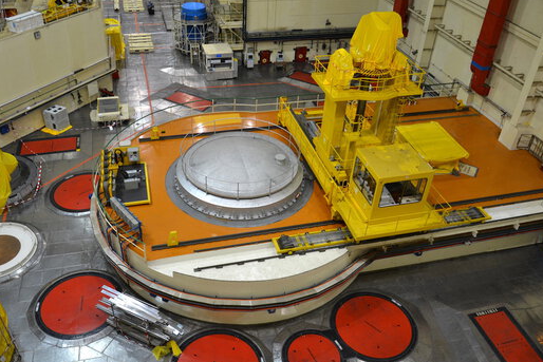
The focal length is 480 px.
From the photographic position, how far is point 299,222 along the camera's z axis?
12.3 m

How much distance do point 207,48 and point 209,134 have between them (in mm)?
9191

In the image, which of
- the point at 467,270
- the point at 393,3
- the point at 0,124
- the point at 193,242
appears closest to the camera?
the point at 193,242

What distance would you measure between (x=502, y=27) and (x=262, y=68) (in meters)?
11.5

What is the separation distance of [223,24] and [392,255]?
15.2 m

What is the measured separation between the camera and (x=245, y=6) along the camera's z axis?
2265 cm

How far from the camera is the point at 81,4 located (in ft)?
62.0

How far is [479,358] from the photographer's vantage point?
11.3 meters

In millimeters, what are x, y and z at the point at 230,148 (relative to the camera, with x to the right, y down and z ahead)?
(-1170, -940, 13883)

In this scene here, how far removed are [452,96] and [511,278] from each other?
25.9ft

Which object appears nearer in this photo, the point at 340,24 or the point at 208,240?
the point at 208,240

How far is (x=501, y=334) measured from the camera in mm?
11874

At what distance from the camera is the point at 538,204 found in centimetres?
1332

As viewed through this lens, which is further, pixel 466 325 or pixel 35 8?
pixel 35 8

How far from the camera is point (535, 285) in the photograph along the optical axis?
13.3 metres

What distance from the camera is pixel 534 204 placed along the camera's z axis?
13.3m

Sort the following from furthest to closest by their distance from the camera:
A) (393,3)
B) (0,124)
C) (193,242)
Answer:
(393,3) > (0,124) > (193,242)

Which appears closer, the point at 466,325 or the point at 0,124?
the point at 466,325

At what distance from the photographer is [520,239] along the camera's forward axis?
14223mm

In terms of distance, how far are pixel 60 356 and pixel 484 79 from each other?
50.9ft

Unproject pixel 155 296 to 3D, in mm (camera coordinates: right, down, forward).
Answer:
(-2716, 2703, 11293)

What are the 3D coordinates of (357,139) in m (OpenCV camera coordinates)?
(2.33, -1.12, 13.17)

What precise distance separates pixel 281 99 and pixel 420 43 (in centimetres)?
830
